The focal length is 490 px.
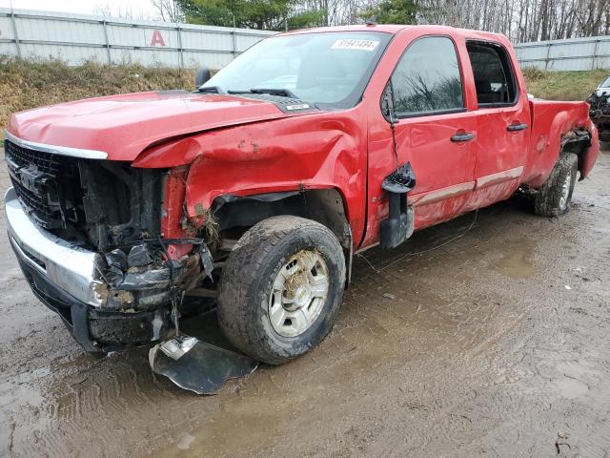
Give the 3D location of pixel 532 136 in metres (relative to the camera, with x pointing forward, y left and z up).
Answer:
(4.79, -2.22, 0.90)

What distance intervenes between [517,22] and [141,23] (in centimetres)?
3135

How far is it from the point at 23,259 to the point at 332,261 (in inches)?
68.9

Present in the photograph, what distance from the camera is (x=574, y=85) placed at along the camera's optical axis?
2194cm

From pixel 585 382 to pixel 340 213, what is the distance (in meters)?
1.69

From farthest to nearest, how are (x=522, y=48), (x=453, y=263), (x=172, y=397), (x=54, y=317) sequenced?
(x=522, y=48), (x=453, y=263), (x=54, y=317), (x=172, y=397)

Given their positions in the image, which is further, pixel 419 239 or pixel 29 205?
pixel 419 239

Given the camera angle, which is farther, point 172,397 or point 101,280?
point 172,397

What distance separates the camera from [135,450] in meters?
2.25

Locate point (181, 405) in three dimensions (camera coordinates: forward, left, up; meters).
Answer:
(2.54, 0.64, -0.92)

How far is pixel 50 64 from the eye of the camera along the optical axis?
1691cm

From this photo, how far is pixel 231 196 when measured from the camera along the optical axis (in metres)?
2.48

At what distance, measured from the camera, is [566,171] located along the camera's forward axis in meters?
5.68

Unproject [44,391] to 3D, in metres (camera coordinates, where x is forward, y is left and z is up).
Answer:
(2.68, 1.43, -0.89)

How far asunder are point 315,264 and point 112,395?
1328 millimetres

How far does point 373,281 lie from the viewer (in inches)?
161

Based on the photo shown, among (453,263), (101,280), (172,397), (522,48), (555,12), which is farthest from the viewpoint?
(555,12)

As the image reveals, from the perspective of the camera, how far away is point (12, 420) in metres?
2.46

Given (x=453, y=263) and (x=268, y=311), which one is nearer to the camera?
(x=268, y=311)

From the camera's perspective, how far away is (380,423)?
242 cm

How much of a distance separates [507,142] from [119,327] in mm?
3589

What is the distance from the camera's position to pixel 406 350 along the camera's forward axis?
3.05 metres

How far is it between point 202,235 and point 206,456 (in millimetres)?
1047
